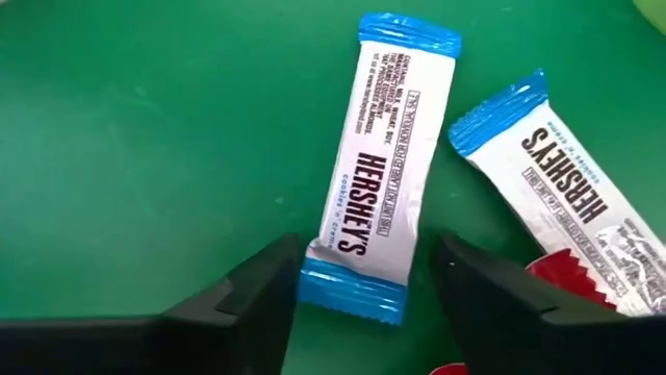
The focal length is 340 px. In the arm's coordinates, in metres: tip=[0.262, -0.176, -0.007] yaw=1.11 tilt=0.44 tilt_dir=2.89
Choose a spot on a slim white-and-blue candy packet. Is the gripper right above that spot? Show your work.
Slim white-and-blue candy packet: pixel (357, 266)
Where the gripper would land: (371, 246)
Error right in the picture ≈ -0.005 m
Error up in the picture ≈ -0.006 m
Picture right, in the arm's axes = (cos(yaw), sin(yaw)) = (cos(1.11), sin(1.11)) = (0.445, 0.896)
Picture up, in the arm's axes = (-sin(yaw), cos(yaw)) = (-0.896, 0.445)
Move = error right × picture right + error up × picture up = -0.005 × (0.445, 0.896) + (-0.006) × (-0.896, 0.445) = (0.003, -0.007) m
New position = tip + move = (0.262, -0.176) + (0.003, -0.007) = (0.265, -0.183) m
Length of the move = √(0.003² + (-0.007)²) = 0.008 m
Lined up (within 0.02 m)? 0.008 < 0.02, so yes
